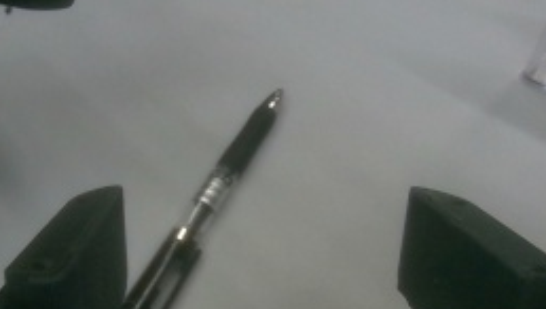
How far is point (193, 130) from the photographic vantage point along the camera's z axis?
0.724 feet

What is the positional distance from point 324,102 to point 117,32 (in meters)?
0.134

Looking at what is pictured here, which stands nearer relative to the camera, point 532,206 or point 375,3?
point 532,206

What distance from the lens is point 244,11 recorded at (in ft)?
0.920

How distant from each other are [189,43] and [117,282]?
0.200 m

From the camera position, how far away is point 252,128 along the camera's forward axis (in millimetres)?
211

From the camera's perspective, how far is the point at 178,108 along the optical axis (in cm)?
23.0

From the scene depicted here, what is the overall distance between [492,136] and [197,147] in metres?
0.131

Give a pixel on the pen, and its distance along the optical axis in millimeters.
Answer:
(219, 193), 197 millimeters

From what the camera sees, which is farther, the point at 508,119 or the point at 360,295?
the point at 508,119

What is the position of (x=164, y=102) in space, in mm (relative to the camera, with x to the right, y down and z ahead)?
(-56, -26, 233)

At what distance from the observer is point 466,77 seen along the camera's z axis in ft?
0.782

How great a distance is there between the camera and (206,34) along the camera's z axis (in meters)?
0.267

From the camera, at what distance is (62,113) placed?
23.1 cm

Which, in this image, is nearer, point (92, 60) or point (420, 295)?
point (420, 295)

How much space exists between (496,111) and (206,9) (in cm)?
16.9

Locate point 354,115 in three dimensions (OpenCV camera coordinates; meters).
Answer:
(0.038, -0.018, 0.224)

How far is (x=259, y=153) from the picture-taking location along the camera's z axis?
21.1cm
